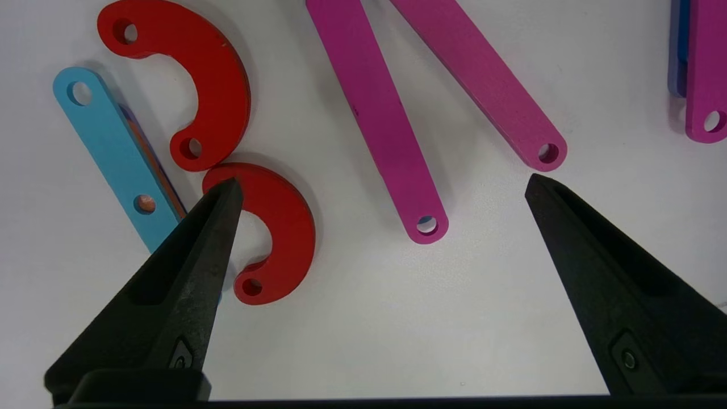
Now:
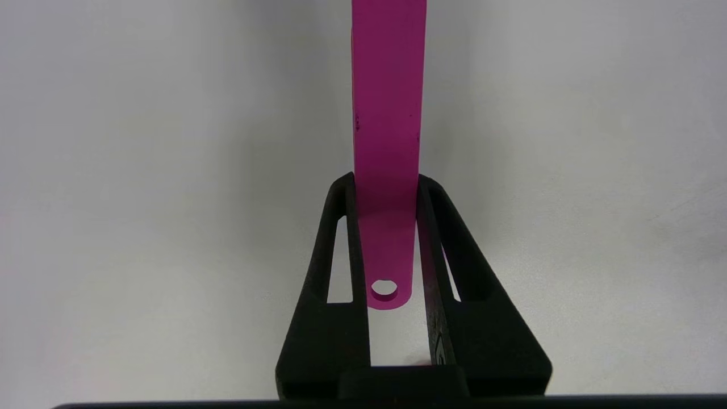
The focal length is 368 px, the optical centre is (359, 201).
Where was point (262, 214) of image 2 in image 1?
out of view
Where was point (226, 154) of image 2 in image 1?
out of view
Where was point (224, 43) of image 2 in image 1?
out of view
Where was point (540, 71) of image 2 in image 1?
out of view
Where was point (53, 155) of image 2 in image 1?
out of view
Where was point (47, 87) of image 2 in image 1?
out of view
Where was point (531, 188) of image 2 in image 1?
out of view
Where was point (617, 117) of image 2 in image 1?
out of view
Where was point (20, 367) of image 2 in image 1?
out of view
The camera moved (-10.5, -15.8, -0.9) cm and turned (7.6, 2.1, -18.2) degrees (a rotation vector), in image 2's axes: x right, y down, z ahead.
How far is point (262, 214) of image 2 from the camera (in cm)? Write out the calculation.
Same point in image 1: out of view, so can't triangulate
Estimated depth ≈ 15.6 cm
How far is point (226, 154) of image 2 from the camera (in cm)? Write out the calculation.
Same point in image 1: out of view, so can't triangulate
Estimated depth ≈ 15.3 cm
